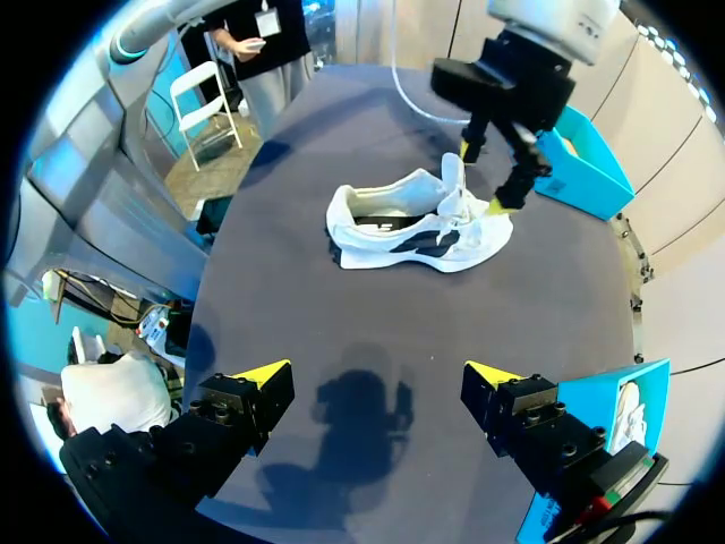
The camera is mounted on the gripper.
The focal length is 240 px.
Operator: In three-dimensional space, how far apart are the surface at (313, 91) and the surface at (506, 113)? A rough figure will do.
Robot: Just about 69 centimetres.
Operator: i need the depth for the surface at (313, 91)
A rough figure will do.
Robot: 55 centimetres or so.
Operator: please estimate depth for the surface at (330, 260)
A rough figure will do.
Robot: I'd estimate 36 centimetres.
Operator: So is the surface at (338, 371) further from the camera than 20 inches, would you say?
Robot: No
